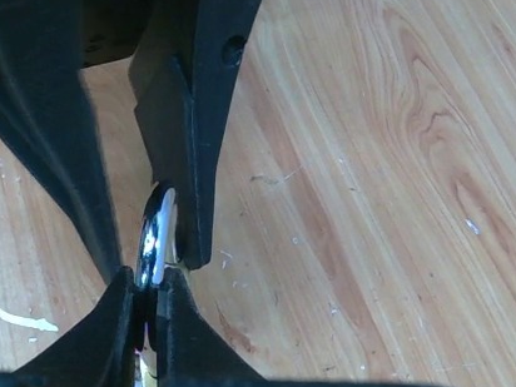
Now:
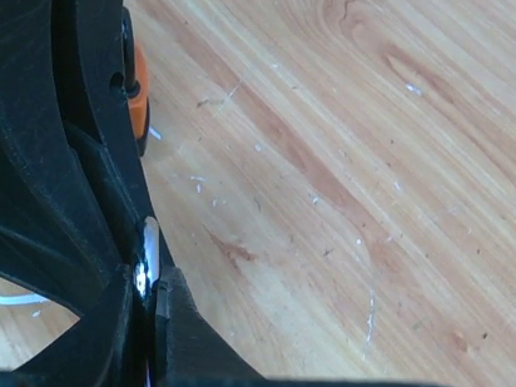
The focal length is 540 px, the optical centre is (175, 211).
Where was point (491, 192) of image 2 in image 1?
[515, 358]
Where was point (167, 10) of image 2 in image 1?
[252, 72]
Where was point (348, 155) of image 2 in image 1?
[382, 276]
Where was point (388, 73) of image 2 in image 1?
[452, 201]
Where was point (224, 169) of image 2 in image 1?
[255, 252]
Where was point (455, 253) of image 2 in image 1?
out of view
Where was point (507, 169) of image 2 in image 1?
out of view
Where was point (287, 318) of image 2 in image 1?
out of view
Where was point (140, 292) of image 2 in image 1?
on the gripper
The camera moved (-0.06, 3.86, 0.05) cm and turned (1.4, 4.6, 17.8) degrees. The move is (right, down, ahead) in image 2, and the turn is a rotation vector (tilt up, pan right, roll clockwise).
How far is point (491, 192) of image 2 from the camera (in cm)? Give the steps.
Same point in image 1: (515, 358)
Lens distortion: small
Without the rotation = (515, 358) rotated by (-1.4, -4.6, -17.8) degrees = (488, 265)
Disparity in y = 265 - 192 = 73 px
Pixels from centre = 265 - 211 = 54 px
Depth = (focal length × move down - pixels from centre × move ahead) / disparity = (540 × 3.86 - 54 × 0.05) / 73 = (2084.4 - 2.7) / 73 = 2081.7 / 73 = 28.5 cm
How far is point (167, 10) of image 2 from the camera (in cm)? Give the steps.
Same point in image 1: (252, 72)
Lens distortion: small
Without the rotation = (252, 72) rotated by (-1.4, -4.6, -17.8) degrees = (165, 76)
Disparity in y = 76 - 10 = 66 px
Pixels from centre = 76 - 211 = -135 px
Depth = (focal length × move down - pixels from centre × move ahead) / disparity = (540 × 3.86 - (-135) × 0.05) / 66 = (2084.4 - (-6.75)) / 66 = 2091.15 / 66 = 31.7 cm
